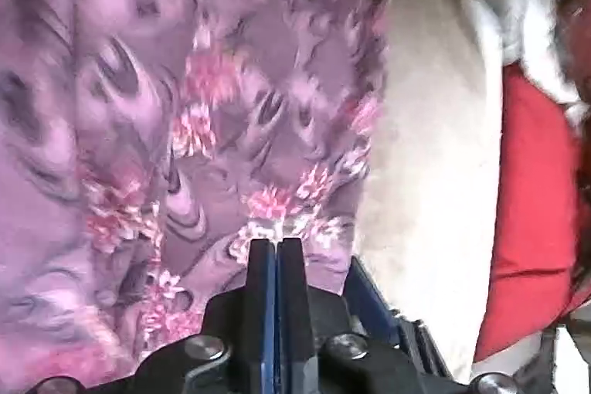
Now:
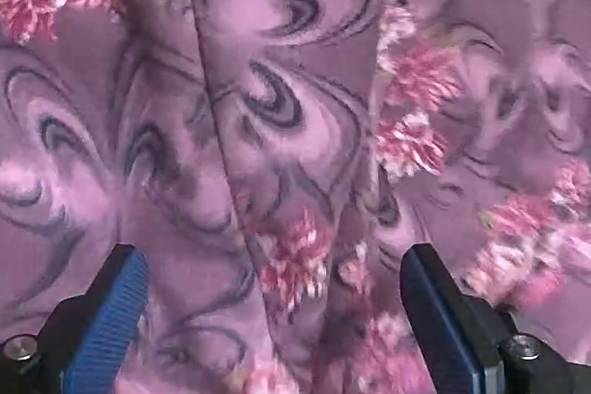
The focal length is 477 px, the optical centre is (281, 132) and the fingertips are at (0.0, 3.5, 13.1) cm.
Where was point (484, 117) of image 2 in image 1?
[249, 120]
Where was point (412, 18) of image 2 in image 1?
[210, 34]
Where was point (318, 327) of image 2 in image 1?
[124, 273]
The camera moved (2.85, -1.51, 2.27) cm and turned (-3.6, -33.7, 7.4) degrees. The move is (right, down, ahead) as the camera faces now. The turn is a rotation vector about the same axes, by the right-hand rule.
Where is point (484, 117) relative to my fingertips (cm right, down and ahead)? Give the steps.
Same point in image 1: (249, 120)
Lens distortion: too large to triangulate
Depth by eye ≈ 14.9 cm
Right of the camera ≈ 6.8 cm
Down from the camera ≈ -0.5 cm
From the fingertips = (right, down, depth) - fingertips = (6.8, -0.5, 14.9) - (0.0, 3.5, 13.1) = (6.8, -4.0, 1.8) cm
Between the fingers? no
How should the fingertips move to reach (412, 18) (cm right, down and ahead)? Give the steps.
Same point in image 1: (210, 34)
Lens distortion: too large to triangulate
Depth by eye ≈ 15.4 cm
Right of the camera ≈ 4.4 cm
Down from the camera ≈ -3.9 cm
From the fingertips = (right, down, depth) - fingertips = (4.4, -3.9, 15.4) - (0.0, 3.5, 13.1) = (4.4, -7.4, 2.3) cm
Between the fingers? no
